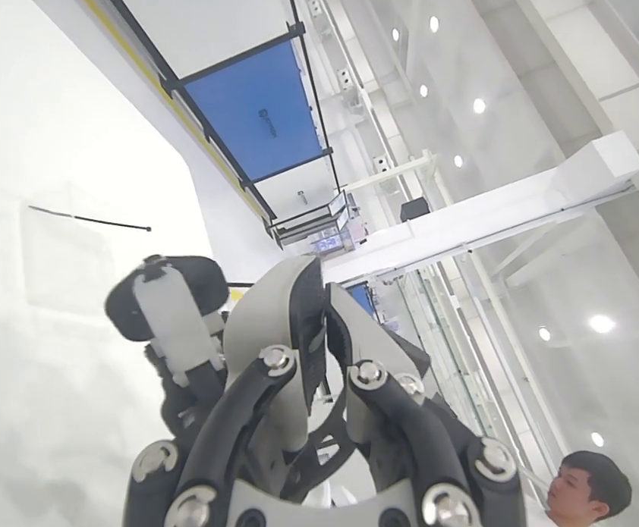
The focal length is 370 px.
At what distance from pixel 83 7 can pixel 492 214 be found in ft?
9.875

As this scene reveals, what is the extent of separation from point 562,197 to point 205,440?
3.449 meters

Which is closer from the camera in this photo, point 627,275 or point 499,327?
point 627,275

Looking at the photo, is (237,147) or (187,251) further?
(237,147)

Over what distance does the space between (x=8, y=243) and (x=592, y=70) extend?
353.5 centimetres

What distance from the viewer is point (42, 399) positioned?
0.236m

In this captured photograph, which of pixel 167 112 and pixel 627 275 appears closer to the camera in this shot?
pixel 167 112

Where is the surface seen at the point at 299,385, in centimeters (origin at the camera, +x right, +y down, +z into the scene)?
(-0.5, 3.3, 9.2)

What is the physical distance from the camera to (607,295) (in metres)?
2.960

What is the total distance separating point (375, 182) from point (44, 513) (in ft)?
15.278

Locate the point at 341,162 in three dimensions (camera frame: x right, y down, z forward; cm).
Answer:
(30.3, -134.3, 470.0)

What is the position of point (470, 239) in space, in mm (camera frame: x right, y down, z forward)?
(1316, -201, 3006)

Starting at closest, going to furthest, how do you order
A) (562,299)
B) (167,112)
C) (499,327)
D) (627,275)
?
1. (167,112)
2. (627,275)
3. (562,299)
4. (499,327)

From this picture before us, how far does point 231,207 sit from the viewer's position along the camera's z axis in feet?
9.676

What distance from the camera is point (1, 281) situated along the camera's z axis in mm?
241

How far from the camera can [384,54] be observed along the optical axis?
5.002 m

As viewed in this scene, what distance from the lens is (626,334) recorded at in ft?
9.320

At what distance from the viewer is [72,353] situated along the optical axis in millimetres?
276

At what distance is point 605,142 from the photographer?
2421mm

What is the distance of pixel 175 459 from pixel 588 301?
401.5 cm

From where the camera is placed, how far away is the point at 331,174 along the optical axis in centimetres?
364.6

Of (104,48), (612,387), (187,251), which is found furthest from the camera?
(612,387)

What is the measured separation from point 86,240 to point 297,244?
3.927 meters
